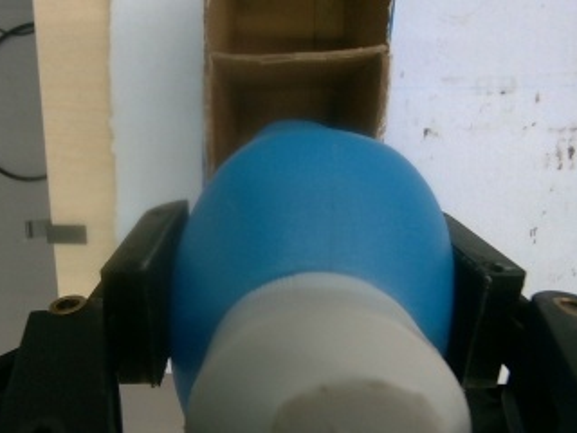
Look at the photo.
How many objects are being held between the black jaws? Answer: Just one
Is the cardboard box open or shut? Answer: The cardboard box is open.
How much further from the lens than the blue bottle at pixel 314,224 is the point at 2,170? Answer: 94.3 centimetres
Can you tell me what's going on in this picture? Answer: A black gripper is holding a rounded blue object with a pale end above a work surface, with a cardboard box just beyond it.
